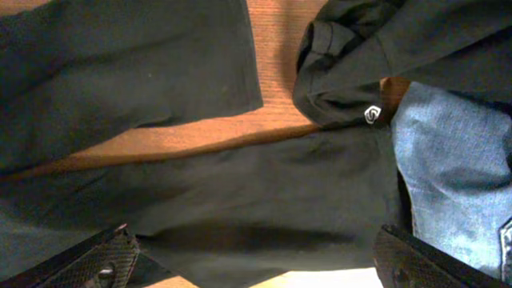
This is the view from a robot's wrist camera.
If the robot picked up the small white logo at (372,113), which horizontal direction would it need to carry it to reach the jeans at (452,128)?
right
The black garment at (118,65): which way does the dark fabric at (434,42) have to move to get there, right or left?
left
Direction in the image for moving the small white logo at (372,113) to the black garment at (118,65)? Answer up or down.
up
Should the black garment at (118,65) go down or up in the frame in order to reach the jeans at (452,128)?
down
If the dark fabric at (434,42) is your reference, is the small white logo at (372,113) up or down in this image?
down
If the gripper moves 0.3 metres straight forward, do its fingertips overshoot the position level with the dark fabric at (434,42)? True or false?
True
